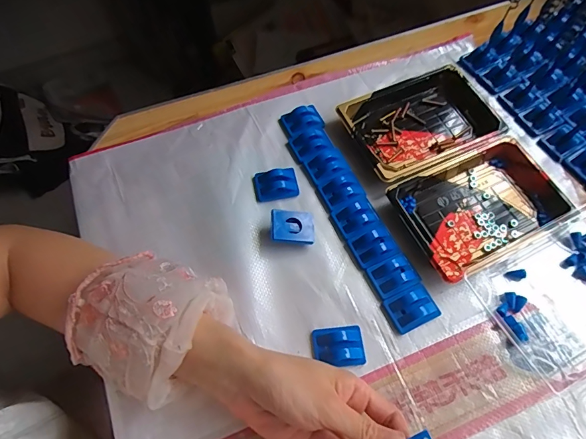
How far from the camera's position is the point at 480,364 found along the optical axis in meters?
0.35

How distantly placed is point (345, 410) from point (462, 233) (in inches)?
8.79

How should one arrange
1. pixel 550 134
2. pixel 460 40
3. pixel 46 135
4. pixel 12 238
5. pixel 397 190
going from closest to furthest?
pixel 12 238 → pixel 397 190 → pixel 550 134 → pixel 460 40 → pixel 46 135

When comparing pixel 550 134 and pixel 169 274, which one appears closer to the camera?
pixel 169 274

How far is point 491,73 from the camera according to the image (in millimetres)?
501

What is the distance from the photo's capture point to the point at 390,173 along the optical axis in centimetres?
41.8

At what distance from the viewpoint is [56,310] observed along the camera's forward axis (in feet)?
1.05

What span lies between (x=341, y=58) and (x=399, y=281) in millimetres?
311

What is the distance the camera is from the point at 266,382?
0.919 feet

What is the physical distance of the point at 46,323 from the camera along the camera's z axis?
1.065ft

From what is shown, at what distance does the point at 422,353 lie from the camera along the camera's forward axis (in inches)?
14.01

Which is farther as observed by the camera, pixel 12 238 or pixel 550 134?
pixel 550 134

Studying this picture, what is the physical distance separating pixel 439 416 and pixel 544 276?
0.18 metres

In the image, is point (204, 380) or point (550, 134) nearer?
point (204, 380)

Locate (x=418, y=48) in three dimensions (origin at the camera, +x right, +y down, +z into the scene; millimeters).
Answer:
(168, -231, 532)

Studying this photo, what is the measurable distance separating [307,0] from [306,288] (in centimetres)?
104.1

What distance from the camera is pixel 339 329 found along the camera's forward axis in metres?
0.36

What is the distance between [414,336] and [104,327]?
0.26 meters

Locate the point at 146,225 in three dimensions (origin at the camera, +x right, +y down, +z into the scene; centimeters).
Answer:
(-15.3, 0.7, 40.3)

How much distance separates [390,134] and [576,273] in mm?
234

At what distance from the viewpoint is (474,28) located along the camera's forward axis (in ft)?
1.82

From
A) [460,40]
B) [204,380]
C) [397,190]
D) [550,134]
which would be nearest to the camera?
[204,380]

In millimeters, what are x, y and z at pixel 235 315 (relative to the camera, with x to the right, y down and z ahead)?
(-53, 88, 357)
